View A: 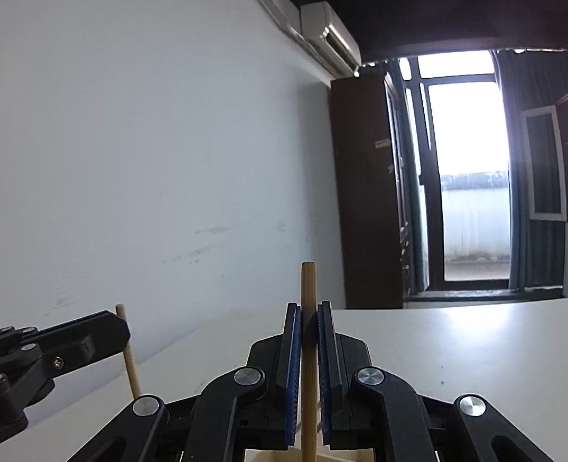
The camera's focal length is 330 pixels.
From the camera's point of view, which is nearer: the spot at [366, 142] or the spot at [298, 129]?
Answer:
spot at [298, 129]
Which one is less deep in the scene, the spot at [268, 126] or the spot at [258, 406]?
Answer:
spot at [258, 406]
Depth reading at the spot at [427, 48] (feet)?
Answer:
7.3
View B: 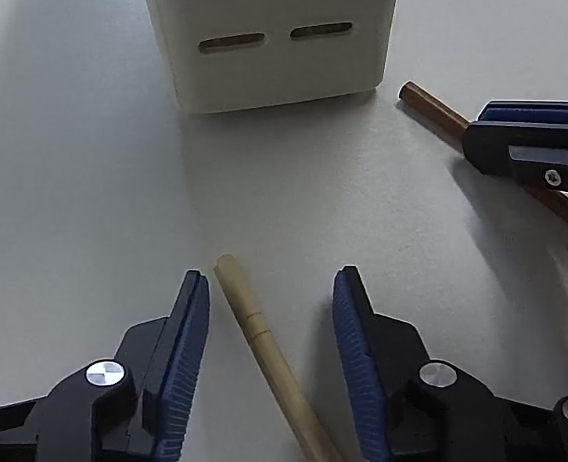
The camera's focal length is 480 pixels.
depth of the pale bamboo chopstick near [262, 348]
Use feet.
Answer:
0.4
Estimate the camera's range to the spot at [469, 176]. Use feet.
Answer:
0.5
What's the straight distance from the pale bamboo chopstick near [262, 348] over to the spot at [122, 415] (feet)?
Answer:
0.2
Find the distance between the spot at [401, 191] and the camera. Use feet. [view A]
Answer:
6.9
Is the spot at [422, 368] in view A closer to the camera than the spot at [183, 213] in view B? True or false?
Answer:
False.
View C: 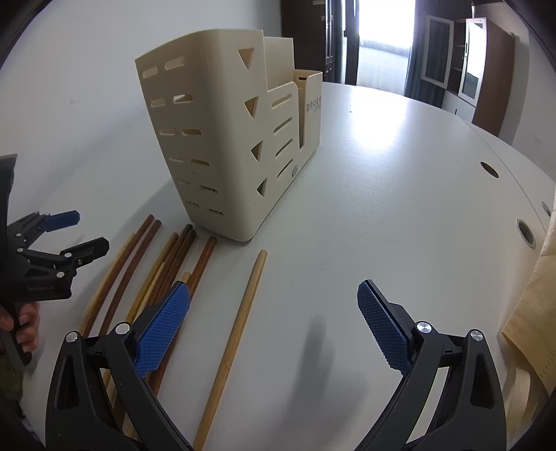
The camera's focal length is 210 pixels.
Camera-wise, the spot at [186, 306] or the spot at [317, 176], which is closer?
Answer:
spot at [186, 306]
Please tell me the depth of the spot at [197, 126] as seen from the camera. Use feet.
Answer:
0.4
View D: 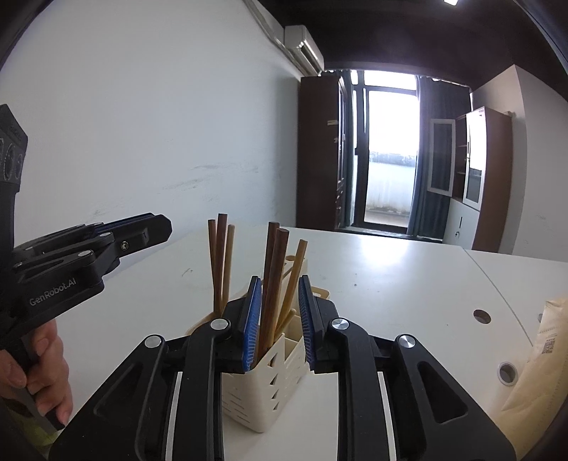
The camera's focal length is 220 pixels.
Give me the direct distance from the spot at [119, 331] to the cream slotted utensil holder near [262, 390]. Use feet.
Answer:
1.2
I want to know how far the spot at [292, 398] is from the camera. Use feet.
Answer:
0.7
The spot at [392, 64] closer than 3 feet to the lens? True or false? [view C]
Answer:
False.
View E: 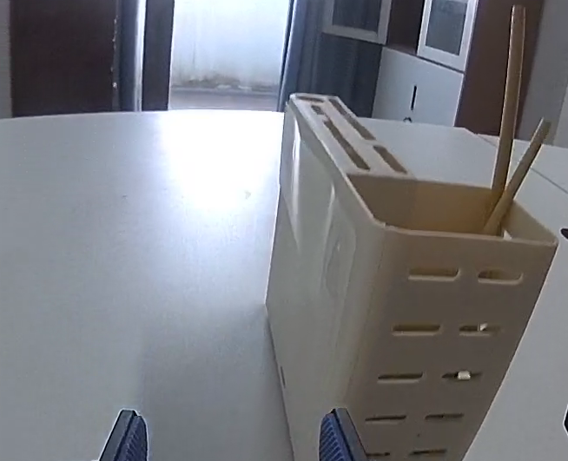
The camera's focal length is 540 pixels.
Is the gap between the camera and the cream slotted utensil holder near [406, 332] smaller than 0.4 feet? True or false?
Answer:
False.
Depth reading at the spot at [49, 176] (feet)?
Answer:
1.8
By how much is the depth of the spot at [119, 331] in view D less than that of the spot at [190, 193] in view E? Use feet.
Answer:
0.8
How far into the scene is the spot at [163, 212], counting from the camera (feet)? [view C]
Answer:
0.7
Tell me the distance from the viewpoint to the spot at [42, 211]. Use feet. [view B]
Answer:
0.5
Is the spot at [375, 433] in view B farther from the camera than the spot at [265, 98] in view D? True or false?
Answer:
False.
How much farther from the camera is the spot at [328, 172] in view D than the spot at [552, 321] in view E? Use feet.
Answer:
4.9
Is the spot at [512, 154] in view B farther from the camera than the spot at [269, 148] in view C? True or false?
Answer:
False.
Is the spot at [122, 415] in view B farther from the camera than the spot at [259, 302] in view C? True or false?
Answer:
False.
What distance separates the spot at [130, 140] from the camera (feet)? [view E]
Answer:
2.3
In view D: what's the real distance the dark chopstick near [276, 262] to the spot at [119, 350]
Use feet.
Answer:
1.3
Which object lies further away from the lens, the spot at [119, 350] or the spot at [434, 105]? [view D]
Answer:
spot at [434, 105]
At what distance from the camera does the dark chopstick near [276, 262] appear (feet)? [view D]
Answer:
0.4
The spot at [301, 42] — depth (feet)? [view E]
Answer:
9.3
